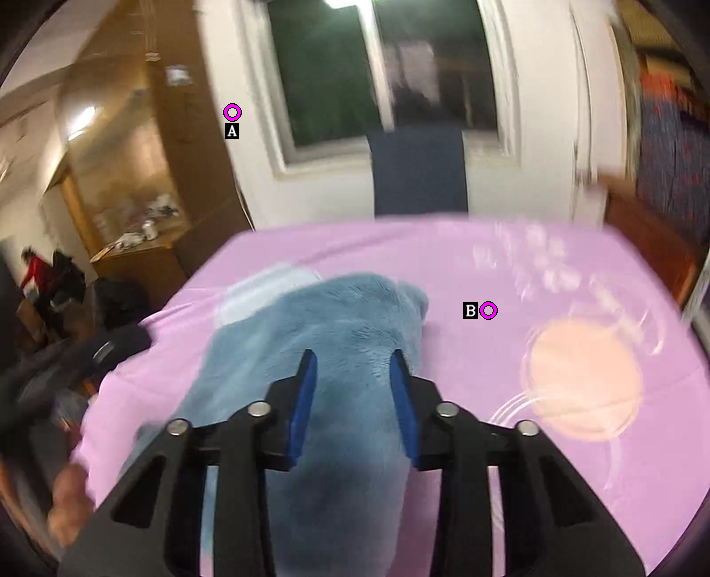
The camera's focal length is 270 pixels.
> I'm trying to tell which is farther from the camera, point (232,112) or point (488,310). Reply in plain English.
It would be point (232,112).
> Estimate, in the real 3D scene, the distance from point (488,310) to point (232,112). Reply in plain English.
Just about 1379 mm.
